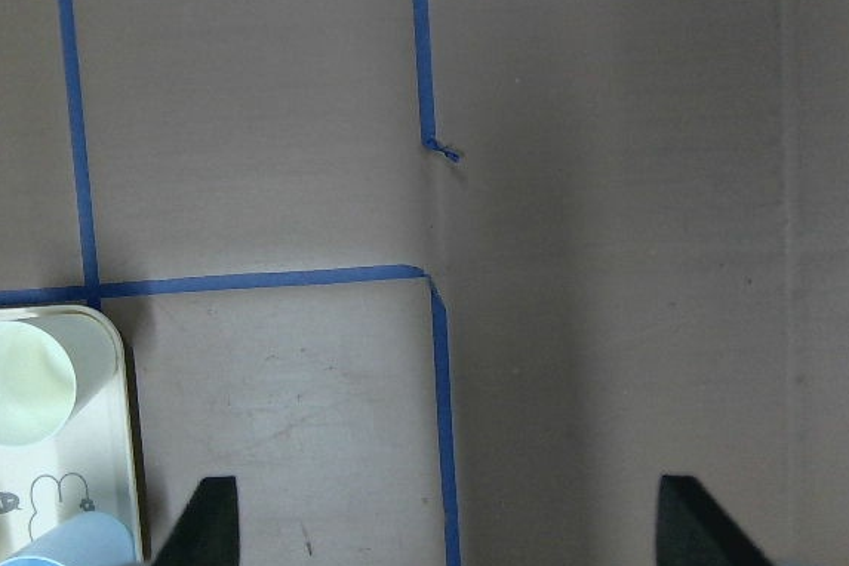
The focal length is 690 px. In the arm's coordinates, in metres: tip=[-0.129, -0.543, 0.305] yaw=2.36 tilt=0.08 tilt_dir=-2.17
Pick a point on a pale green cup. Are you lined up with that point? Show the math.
Pale green cup: pixel (15, 381)
Where the gripper would land: (430, 312)
Offset right in the image ≈ -0.286 m
Offset up in the image ≈ -0.040 m
Image right, in the arm's axes = (cos(yaw), sin(yaw)) = (cos(2.36), sin(2.36)) = (-0.710, 0.704)
Image up, in the arm's axes = (-sin(yaw), cos(yaw)) = (-0.704, -0.710)
Move = offset right * image right + offset up * image up = -0.286 * (-0.710, 0.704) + (-0.040) * (-0.704, -0.710) = (0.231, -0.173) m
Target = tip + move = (-0.129, -0.543) + (0.231, -0.173) = (0.102, -0.716) m
Length of the move = sqrt(0.231^2 + (-0.173)^2) = 0.289 m
Lined up (within 0.02 m)? 0.289 >= 0.02, so no
